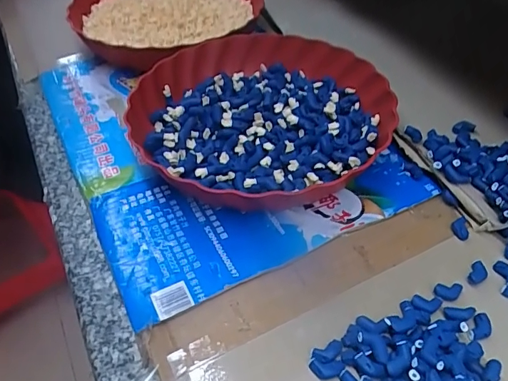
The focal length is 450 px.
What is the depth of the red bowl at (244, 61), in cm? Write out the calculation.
Edges: (123, 121), (397, 121)
True size ≈ 27.2 cm
Apparent size = 397 − 123 = 274 px
Distance = focal length × true size ÷ apparent size = 450 × 27.2 ÷ 274 = 44.7 cm
